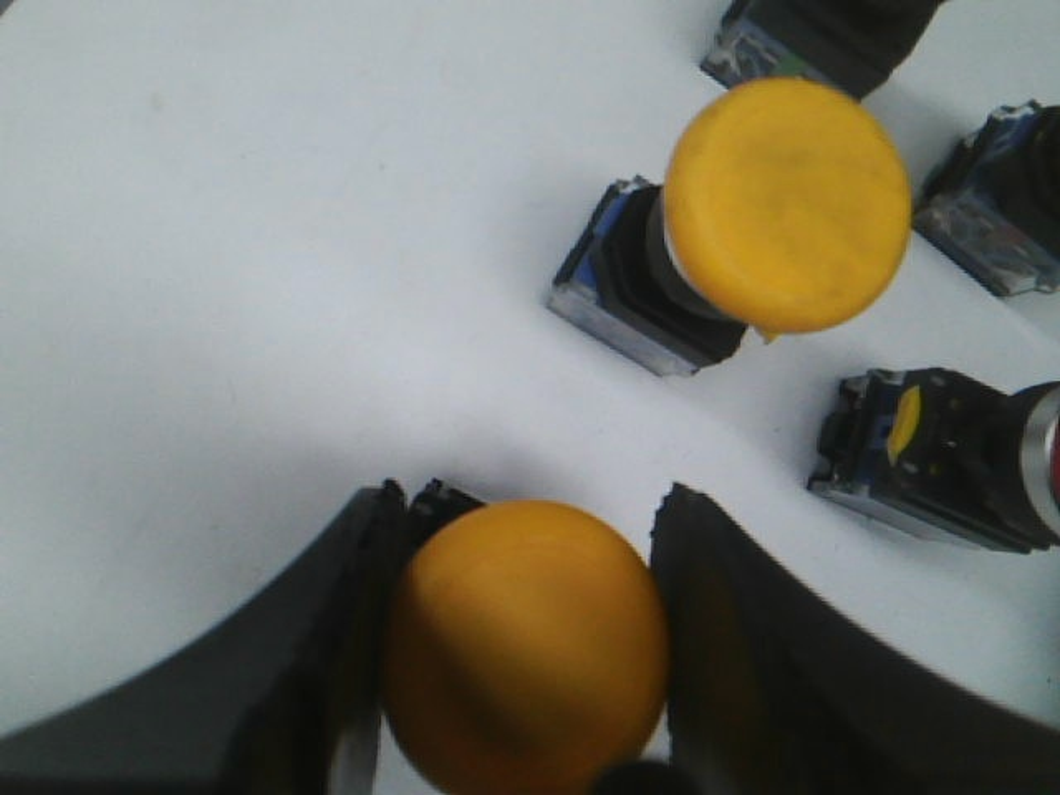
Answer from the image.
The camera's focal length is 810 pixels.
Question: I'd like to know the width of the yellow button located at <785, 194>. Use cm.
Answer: 3.7 cm wide.

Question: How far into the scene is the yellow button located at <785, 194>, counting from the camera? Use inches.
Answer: Estimated at 4.6 in.

